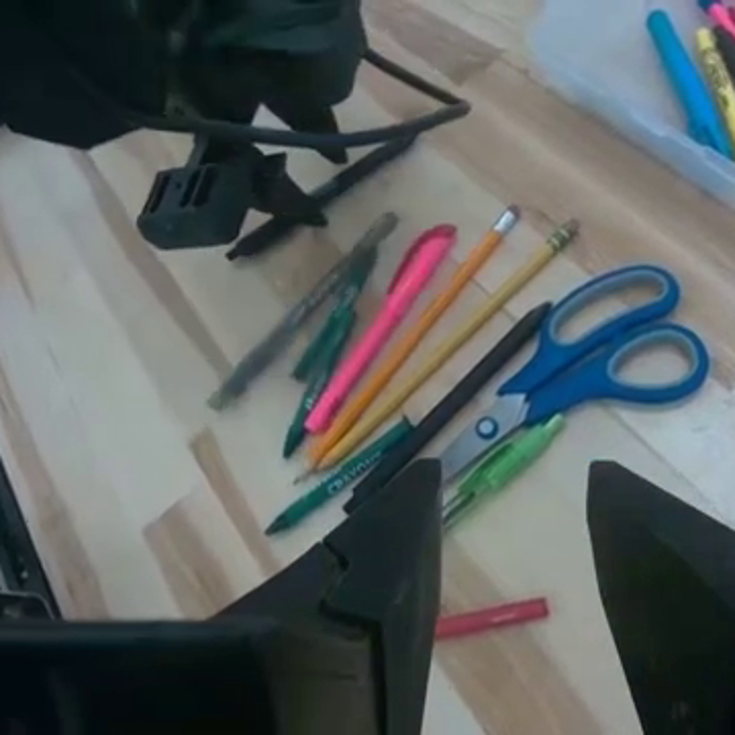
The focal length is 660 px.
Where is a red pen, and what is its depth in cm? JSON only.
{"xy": [517, 613], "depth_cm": 28.0}
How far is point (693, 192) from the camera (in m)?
0.35
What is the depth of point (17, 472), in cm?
38.3
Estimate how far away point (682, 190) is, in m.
0.35
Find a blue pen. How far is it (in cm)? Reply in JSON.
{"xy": [707, 131], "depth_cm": 35.0}
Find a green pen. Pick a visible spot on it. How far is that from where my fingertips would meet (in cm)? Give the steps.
Where the fingertips would meet: pixel (516, 485), depth ≈ 10.9 cm
Green pen: pixel (309, 503), depth ≈ 32.4 cm
Forward = object depth − fingertip depth = 32.4 − 10.9 = 21.5 cm
Right of the fingertips ≈ -8.1 cm
Down from the fingertips ≈ 4.6 cm
Total distance = √(forward² + right² + down²) = √(21.5² + (-8.1)² + 4.6²) = 23.4 cm
